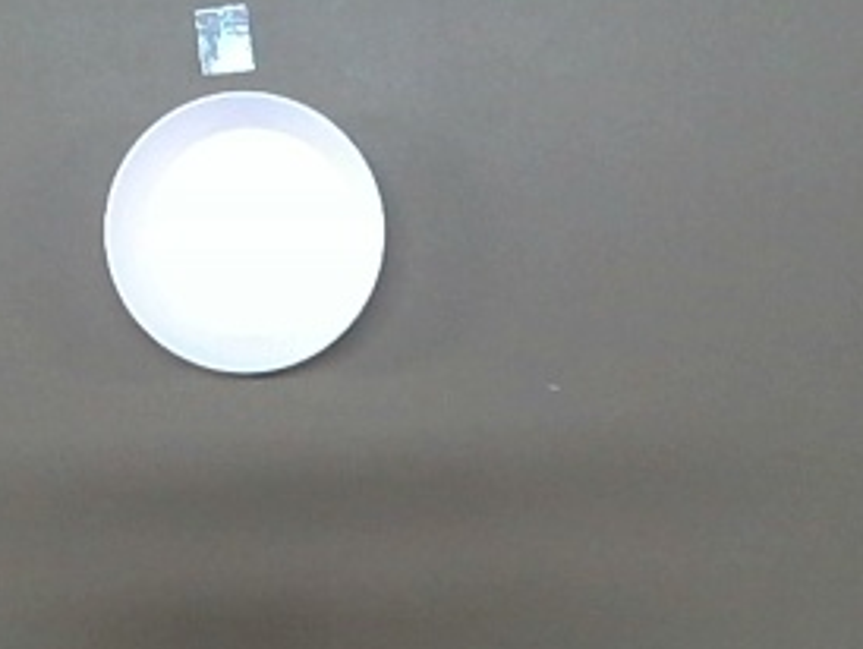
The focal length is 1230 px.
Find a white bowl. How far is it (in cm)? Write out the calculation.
Location: (240, 212)
Endpoints: (244, 92), (244, 373)
Size in the image = 373 − 92 = 281 px
Actual size ≈ 12.6 cm
Depth = focal length × actual size / size in the image = 1230 × 12.6 / 281 = 55.2 cm
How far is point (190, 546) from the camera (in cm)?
57.7
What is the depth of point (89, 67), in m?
0.564
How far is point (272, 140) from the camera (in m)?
0.561
